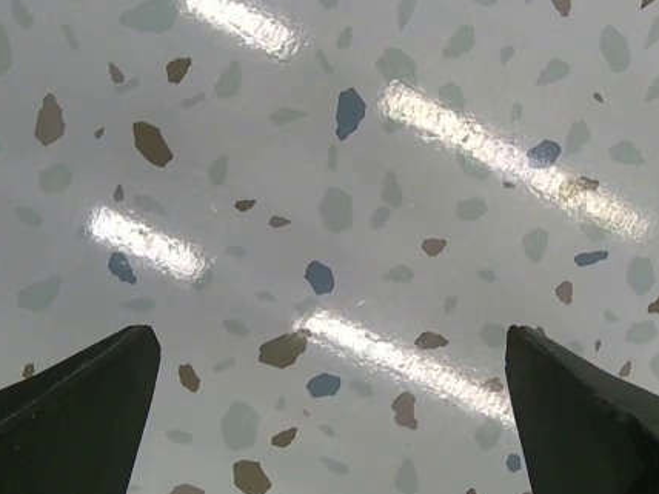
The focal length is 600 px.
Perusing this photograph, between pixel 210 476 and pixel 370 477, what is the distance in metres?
0.076

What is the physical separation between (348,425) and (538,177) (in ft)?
0.473

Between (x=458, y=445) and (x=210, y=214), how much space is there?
160mm

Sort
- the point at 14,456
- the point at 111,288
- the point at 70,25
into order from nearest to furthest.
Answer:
the point at 14,456 < the point at 70,25 < the point at 111,288

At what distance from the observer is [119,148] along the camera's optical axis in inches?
10.15

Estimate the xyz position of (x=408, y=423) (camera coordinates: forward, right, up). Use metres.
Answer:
(0.284, 0.038, -0.084)

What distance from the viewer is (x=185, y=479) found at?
0.939ft

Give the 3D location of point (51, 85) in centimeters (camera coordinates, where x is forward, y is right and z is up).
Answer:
(25.3, -11.5, 6.7)

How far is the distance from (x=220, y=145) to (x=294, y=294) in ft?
0.239

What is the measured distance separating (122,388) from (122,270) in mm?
149

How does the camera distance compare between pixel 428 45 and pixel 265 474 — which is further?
pixel 265 474

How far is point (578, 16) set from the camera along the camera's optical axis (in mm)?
253

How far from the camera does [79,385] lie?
10.8 centimetres

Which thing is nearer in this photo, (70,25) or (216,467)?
(70,25)

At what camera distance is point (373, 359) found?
27.8 centimetres

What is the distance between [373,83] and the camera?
0.256 metres

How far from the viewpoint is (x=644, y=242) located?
0.891ft

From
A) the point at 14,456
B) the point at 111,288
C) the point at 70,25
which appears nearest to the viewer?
the point at 14,456

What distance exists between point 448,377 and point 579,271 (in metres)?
0.079

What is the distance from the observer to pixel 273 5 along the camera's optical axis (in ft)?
0.817

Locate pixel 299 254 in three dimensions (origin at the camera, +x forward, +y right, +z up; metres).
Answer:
(0.268, -0.013, -0.003)

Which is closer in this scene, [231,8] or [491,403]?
[231,8]

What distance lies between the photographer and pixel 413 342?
277mm
